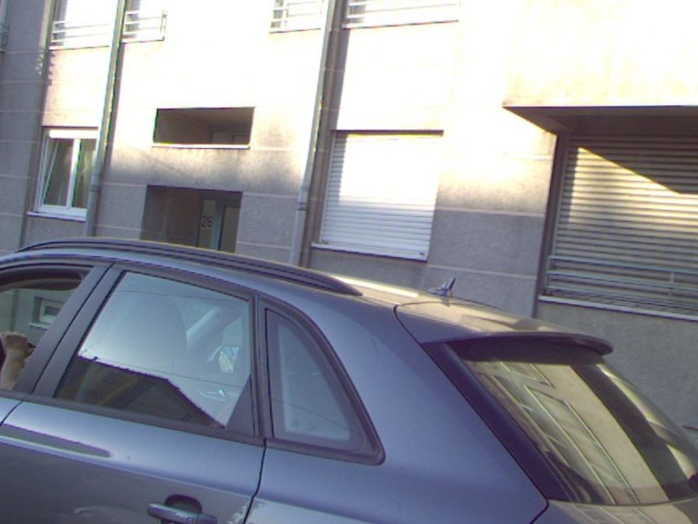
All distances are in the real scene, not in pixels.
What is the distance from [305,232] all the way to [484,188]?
238 cm

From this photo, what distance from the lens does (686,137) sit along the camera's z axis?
7593 millimetres

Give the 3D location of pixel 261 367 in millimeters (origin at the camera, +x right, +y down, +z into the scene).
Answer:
(-254, 303, 2605)

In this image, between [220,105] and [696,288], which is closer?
[696,288]

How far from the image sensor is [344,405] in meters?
3.15

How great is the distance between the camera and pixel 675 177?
303 inches

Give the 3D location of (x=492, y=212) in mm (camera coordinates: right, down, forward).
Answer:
(1438, -474, 8624)

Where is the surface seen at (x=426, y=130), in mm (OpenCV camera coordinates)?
(842, -1332, 9339)

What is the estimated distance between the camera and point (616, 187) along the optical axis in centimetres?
799

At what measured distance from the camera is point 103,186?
12646mm

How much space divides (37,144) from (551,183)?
8790 millimetres

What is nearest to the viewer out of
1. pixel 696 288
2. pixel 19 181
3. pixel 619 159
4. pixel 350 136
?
pixel 696 288

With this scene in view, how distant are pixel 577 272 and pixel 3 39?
34.9ft

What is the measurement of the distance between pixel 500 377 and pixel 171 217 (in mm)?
11035

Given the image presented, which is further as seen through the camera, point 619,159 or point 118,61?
point 118,61

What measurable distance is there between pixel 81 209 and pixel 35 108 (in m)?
1.60

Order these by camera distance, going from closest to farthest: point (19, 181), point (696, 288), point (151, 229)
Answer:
point (696, 288) → point (151, 229) → point (19, 181)

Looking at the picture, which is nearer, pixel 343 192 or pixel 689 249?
pixel 689 249

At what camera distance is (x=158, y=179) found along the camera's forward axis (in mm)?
11936

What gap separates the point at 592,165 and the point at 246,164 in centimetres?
448

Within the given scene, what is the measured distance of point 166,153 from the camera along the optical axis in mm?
11873

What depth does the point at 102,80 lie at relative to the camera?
514 inches

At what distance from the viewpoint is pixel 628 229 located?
7885 millimetres
